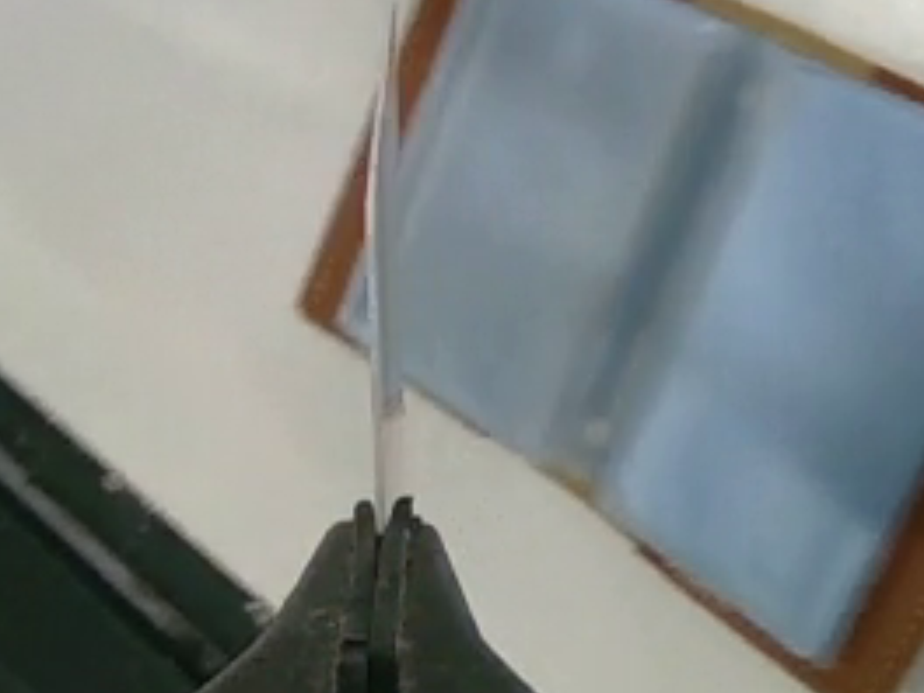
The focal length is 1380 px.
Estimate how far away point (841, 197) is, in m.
0.237
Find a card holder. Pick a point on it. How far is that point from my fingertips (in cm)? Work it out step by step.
Where the fingertips would meet: pixel (387, 550), depth ≈ 14.9 cm
Card holder: pixel (764, 292), depth ≈ 24.7 cm
Forward = object depth − fingertip depth = 24.7 − 14.9 = 9.8 cm
Right of the fingertips ≈ 6.4 cm
Down from the fingertips ≈ -3.3 cm
Straight-line distance = √(forward² + right² + down²) = √(9.8² + 6.4² + (-3.3)²) = 12.2 cm
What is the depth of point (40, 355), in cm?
38.5
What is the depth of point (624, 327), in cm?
26.8
